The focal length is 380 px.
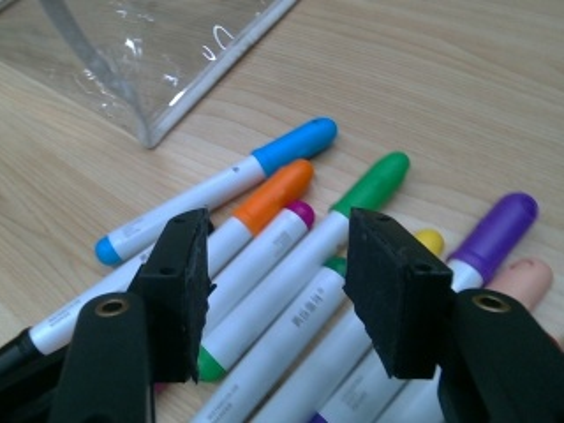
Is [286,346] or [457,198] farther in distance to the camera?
[457,198]

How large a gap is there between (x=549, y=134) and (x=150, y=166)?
0.211 metres

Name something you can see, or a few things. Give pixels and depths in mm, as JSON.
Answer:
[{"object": "magenta-capped marker", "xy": [261, 256], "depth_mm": 165}]

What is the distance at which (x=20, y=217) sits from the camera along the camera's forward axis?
0.653 ft

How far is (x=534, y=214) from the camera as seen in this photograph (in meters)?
0.170

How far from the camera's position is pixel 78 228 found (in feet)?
0.634

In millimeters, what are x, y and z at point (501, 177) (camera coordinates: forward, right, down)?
(196, 106, -17)

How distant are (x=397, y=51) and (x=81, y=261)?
0.224 m

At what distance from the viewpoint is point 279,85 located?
0.241 metres

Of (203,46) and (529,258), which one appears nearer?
(529,258)

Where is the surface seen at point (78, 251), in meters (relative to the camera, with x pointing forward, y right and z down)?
(0.186, -0.104, 0.020)

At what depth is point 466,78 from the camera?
23.3 cm

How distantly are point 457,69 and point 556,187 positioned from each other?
9.0cm

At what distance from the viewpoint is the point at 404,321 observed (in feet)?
0.242

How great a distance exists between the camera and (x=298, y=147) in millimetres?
196

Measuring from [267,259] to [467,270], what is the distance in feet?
0.258

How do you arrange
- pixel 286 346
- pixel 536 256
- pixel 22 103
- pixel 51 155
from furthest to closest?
pixel 22 103 > pixel 51 155 > pixel 536 256 > pixel 286 346

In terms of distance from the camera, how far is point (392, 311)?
0.251 ft
